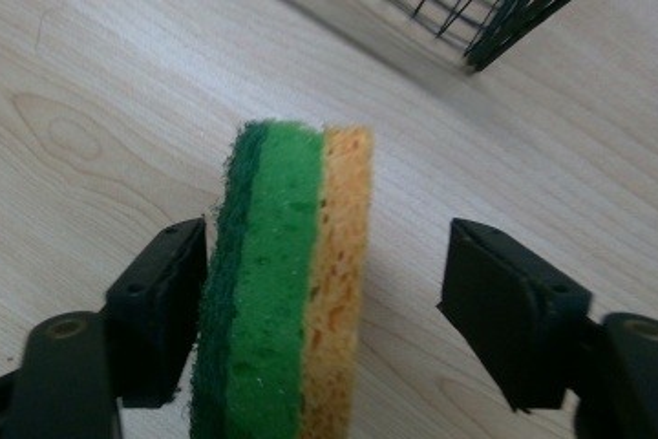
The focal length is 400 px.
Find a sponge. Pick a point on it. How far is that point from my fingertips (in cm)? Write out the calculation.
Where the fingertips would meet: pixel (325, 242), depth ≈ 11.2 cm
Sponge: pixel (282, 295), depth ≈ 6.6 cm
Forward = object depth - fingertip depth = 6.6 - 11.2 = -4.6 cm
Right of the fingertips ≈ -1.1 cm
Down from the fingertips ≈ 0.6 cm
Straight-line distance = sqrt(forward^2 + right^2 + down^2) = sqrt((-4.6)^2 + (-1.1)^2 + 0.6^2) = 4.8 cm
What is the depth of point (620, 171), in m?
0.162
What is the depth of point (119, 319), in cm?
6.7
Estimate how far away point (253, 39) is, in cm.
16.7
